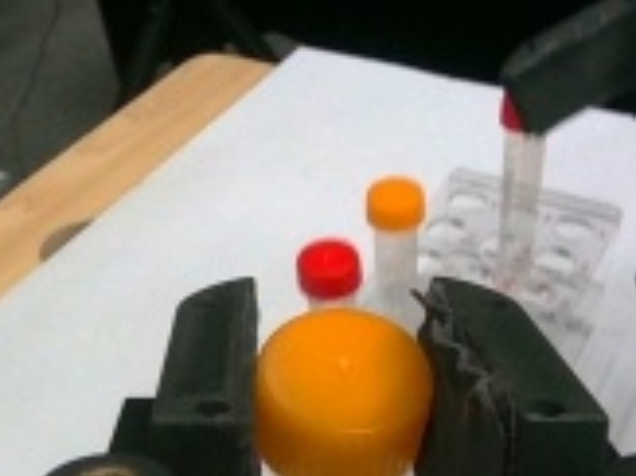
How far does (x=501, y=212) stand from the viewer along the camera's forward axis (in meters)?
0.383

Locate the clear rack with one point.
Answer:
[556, 236]

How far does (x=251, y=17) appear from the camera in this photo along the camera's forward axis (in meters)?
1.537

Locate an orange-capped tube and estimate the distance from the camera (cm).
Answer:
[392,208], 31.0 cm

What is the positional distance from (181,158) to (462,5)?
731mm

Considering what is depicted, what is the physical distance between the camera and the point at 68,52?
2100 mm

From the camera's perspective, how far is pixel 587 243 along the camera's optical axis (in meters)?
0.364

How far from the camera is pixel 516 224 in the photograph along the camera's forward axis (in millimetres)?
377

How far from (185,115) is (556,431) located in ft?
1.963

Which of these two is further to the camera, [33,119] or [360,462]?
[33,119]

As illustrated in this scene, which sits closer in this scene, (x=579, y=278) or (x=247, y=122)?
(x=579, y=278)

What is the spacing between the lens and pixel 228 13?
157.8cm

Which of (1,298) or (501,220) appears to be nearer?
(501,220)

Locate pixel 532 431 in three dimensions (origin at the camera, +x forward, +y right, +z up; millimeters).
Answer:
(69, 17, -16)

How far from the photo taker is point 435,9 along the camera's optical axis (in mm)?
1222

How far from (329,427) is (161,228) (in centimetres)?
43.7

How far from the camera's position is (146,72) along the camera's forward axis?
161.6cm

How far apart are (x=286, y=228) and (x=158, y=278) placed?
81 mm

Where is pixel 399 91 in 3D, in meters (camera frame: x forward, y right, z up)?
(0.609, 0.056, 0.100)

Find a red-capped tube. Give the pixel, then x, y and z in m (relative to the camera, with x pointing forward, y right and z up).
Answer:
[325,271], at (0.274, 0.002, -0.011)
